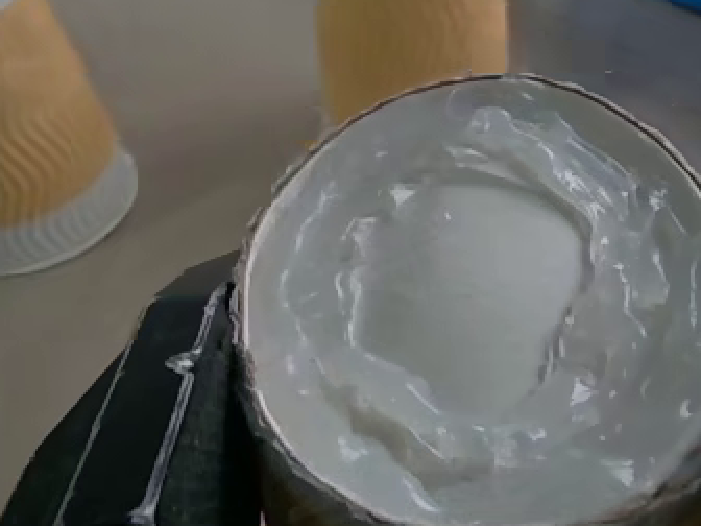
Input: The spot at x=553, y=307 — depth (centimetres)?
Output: approx. 8.0 centimetres
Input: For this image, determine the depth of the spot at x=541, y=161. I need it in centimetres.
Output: approx. 8.8 centimetres
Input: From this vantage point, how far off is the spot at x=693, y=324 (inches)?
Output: approx. 3.0 inches
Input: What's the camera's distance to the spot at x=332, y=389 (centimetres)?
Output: approx. 7.7 centimetres
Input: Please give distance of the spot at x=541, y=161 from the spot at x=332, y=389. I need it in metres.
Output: approx. 0.034 metres
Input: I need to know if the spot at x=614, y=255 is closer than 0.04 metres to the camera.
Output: nope
